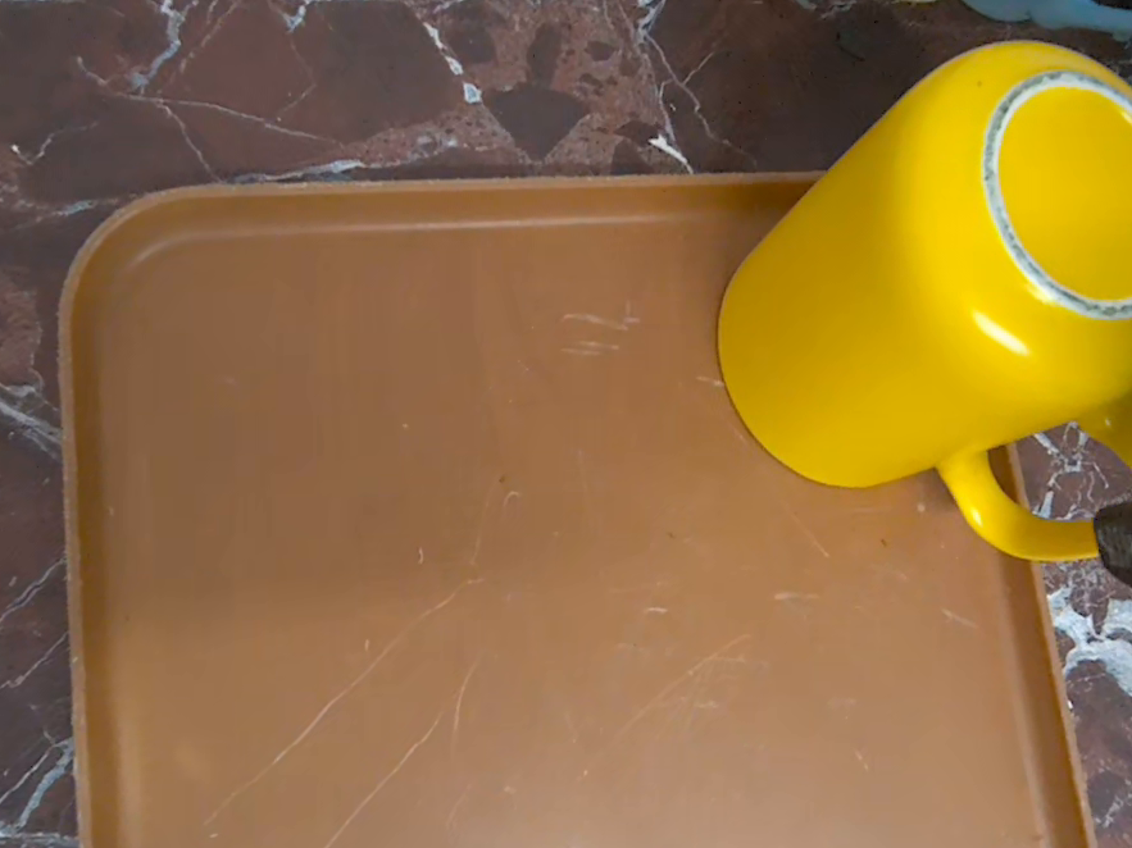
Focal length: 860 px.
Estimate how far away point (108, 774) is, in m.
0.21
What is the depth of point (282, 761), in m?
0.22
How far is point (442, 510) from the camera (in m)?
0.24
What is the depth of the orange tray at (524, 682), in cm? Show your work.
Actual size ≈ 27.7 cm
Edges: (77, 739), (1062, 707)
Apparent size = √((1062 − 77)² + (739 − 707)²) = 986 px
Distance = focal length × actual size ÷ apparent size = 860 × 27.7 ÷ 986 = 24.2 cm
